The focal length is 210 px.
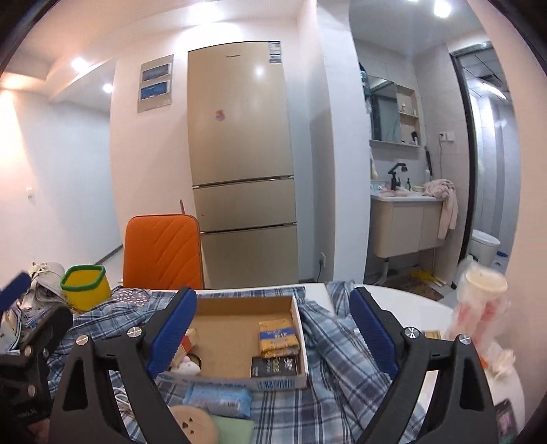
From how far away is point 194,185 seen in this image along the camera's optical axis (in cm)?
100.3

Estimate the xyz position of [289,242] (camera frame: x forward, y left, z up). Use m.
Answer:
(1.128, -0.085, -0.066)

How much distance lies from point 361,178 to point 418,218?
1.866ft

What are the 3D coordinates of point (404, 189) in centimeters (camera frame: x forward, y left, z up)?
(154.7, -113.9, 36.0)

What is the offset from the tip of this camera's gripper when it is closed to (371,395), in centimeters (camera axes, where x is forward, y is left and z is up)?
(4.0, -11.4, -15.8)

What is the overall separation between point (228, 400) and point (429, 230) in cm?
168.2

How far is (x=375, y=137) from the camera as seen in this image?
1476mm

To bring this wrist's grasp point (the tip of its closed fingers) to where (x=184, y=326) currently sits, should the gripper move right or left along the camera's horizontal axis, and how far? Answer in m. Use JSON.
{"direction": "left", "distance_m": 0.044}

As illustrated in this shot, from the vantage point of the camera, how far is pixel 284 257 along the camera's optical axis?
1.147 m

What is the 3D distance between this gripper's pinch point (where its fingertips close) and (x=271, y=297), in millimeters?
275

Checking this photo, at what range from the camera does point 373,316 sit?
0.080m

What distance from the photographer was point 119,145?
1312 millimetres

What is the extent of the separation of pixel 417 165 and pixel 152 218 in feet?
6.791

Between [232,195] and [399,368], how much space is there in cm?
103.7

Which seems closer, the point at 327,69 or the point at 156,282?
the point at 156,282

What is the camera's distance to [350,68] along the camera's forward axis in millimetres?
942

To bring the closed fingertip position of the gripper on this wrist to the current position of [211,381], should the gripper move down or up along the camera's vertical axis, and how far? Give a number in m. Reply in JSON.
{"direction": "down", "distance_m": 0.164}

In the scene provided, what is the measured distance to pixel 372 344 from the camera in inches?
2.96

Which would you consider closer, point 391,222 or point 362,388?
point 362,388

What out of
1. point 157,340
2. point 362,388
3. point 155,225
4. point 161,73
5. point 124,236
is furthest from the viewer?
point 124,236

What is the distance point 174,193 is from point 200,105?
0.794 metres

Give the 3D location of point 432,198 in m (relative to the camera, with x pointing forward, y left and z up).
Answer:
(1.198, -1.165, 0.230)

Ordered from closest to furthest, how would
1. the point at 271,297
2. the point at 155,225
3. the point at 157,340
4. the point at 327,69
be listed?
the point at 157,340 < the point at 271,297 < the point at 155,225 < the point at 327,69

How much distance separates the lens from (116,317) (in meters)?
0.326

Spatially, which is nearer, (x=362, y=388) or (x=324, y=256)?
(x=362, y=388)

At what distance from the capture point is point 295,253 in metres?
1.152

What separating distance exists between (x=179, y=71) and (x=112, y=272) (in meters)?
2.576
